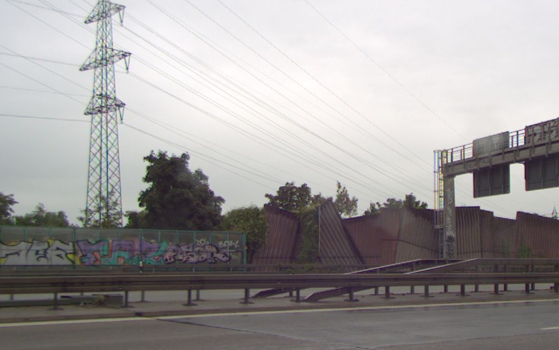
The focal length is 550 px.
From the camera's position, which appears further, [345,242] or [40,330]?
[345,242]

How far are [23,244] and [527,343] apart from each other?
89.7 feet

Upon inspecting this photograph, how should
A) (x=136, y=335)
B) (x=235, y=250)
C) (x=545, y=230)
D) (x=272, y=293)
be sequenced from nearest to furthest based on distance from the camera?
(x=136, y=335) → (x=272, y=293) → (x=235, y=250) → (x=545, y=230)

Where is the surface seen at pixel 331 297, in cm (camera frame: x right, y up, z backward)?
(129, -290, -1324)

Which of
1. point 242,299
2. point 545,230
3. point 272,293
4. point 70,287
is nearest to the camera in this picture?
point 70,287

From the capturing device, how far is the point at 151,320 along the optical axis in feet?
31.7

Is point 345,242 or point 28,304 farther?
point 345,242

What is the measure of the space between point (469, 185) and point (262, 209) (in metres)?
15.6

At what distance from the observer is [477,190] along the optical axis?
127 feet

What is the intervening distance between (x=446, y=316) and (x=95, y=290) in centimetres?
735

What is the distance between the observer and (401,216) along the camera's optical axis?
40.3 metres

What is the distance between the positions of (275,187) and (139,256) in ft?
48.8

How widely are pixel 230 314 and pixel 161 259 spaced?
21.1 metres

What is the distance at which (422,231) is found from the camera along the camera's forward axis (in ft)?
134

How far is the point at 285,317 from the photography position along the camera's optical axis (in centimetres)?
1003

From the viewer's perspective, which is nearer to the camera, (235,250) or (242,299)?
(242,299)

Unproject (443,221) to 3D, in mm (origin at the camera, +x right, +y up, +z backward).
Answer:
(12426, -3315, -40263)

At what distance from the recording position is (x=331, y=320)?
966cm

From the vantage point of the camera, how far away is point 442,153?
40.8 metres

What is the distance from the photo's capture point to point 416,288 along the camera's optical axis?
16.5 metres

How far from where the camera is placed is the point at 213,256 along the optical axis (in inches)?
1302

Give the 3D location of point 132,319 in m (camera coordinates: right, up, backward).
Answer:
(-2.59, -2.46, -9.77)

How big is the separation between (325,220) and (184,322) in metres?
28.9
